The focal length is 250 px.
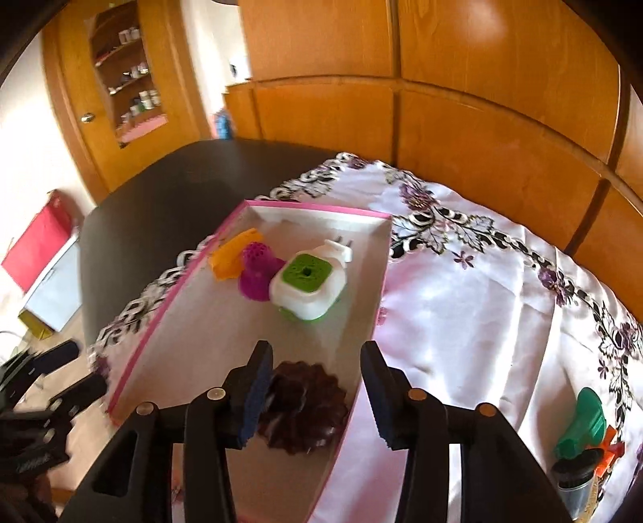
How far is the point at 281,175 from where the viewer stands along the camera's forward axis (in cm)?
41.0

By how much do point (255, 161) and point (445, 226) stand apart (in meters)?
0.40

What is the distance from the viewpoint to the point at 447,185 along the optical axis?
0.37 meters

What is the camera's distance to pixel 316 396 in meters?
0.13

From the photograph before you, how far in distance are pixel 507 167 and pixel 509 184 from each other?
0.03m

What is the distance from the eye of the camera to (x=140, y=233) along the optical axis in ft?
1.20

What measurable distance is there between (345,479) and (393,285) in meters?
0.18

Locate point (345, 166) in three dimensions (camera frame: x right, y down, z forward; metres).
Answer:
(0.050, -0.198, 0.394)

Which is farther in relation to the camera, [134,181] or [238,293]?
[134,181]

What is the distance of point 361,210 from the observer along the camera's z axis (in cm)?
26.2

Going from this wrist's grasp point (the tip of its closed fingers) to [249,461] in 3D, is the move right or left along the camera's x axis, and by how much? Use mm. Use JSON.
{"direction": "left", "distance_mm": 50}

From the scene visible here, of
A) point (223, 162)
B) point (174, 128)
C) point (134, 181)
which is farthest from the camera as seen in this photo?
point (174, 128)

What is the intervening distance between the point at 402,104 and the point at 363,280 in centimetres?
32.5

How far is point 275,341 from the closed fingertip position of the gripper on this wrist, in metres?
0.09

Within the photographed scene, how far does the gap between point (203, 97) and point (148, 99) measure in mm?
1021

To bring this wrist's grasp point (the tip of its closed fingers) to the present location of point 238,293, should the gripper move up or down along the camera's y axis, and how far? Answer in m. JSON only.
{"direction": "up", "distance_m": 0.024}

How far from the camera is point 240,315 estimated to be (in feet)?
0.74

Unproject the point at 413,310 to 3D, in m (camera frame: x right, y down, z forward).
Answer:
(0.089, 0.027, 0.211)

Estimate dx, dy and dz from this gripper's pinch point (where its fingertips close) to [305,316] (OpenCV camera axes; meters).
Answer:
(-0.009, -0.010, 0.056)

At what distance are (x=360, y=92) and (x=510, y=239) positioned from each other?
35.3 centimetres

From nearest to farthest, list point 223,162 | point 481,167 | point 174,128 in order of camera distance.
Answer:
point 481,167 < point 223,162 < point 174,128

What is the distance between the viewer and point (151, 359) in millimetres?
192

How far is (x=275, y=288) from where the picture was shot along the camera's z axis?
19.1 centimetres

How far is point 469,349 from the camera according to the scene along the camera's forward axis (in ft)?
0.60

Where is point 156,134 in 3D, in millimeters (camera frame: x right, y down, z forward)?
(-1132, -1033, 1251)

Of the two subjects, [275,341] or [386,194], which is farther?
[386,194]
